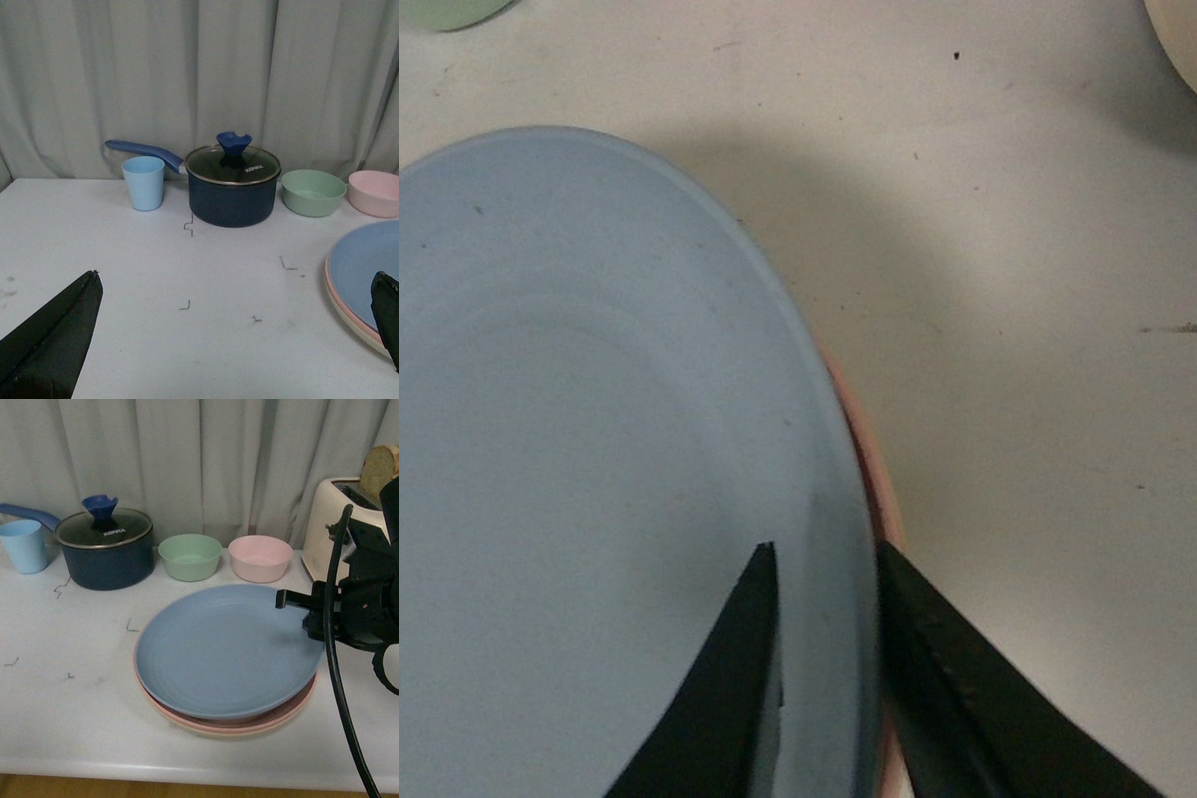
How far ahead of the fingertips is the blue plate near (x=508, y=466), measured along the gripper's pointing direction? I need it in centimeters. Just the number.
5.6
In the left-right direction, how far is the blue plate near (x=508, y=466) from the fingers? I need it in centimeters. Just the number. Use signs: + is right.
-6.5
